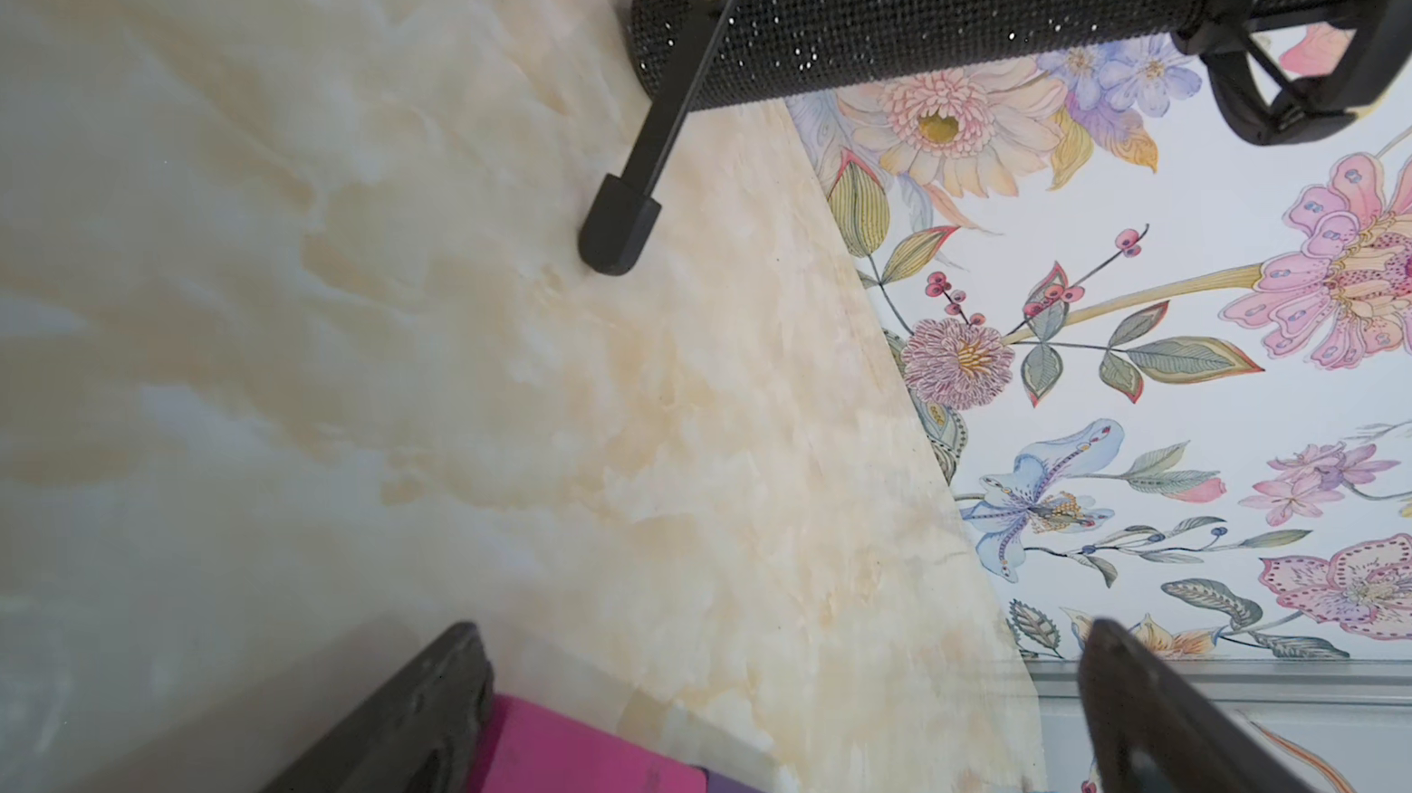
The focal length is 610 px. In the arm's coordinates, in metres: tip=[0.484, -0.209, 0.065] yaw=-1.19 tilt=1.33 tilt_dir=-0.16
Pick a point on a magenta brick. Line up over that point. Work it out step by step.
Magenta brick: at (584, 790)
Where the gripper would land: (529, 662)
Gap right in the image: about 0.003 m
Gap up in the image: about -0.019 m
Image right, in the arm's axes = (cos(yaw), sin(yaw)) = (cos(-1.19), sin(-1.19)) = (0.372, -0.928)
Image up, in the arm's axes = (-sin(yaw), cos(yaw)) = (0.928, 0.372)
Move = gap right * image right + gap up * image up = 0.003 * (0.372, -0.928) + (-0.019) * (0.928, 0.372) = (-0.017, -0.010) m
New position = tip + move = (0.484, -0.209) + (-0.017, -0.010) = (0.467, -0.219) m
Distance to move = sqrt((-0.017)^2 + (-0.010)^2) = 0.01972 m
Already lined up (within 0.02 m)? 0.01972 < 0.02, so yes
